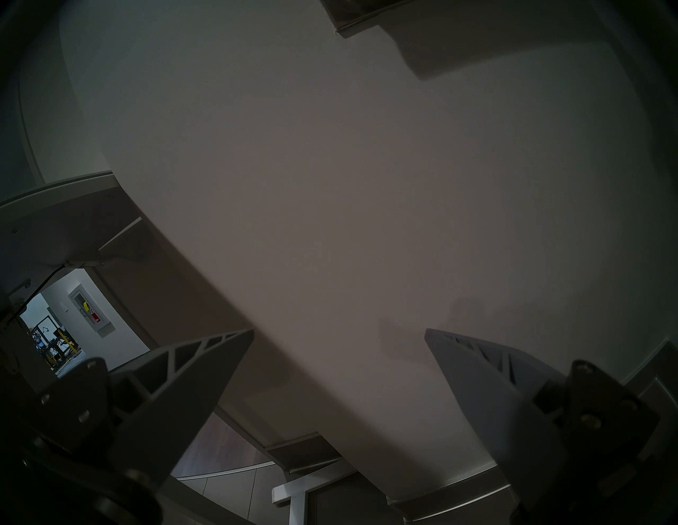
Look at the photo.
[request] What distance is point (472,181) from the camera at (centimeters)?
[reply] Around 26.8 centimeters.
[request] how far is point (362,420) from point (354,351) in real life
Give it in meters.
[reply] roughly 0.152 meters
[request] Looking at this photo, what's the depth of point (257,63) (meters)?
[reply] Somewhere near 0.219 meters.
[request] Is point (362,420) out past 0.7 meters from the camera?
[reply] no
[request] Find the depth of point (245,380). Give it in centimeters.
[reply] Estimated at 72.6 centimeters.
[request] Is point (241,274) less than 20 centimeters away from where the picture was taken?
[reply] no
